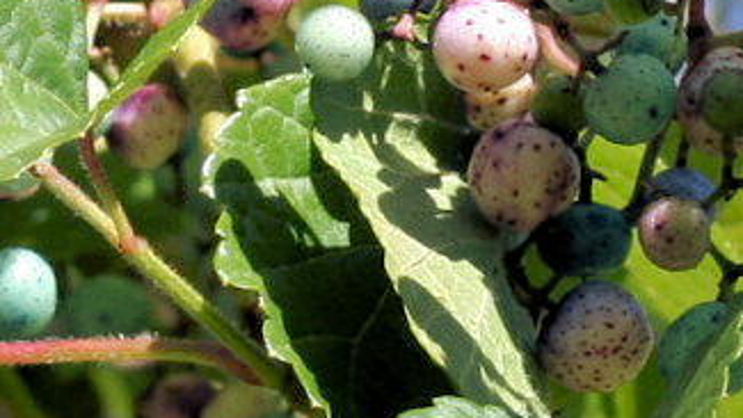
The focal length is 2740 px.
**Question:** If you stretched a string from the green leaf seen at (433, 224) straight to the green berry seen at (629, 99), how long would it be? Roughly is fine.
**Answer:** Roughly 2 centimeters

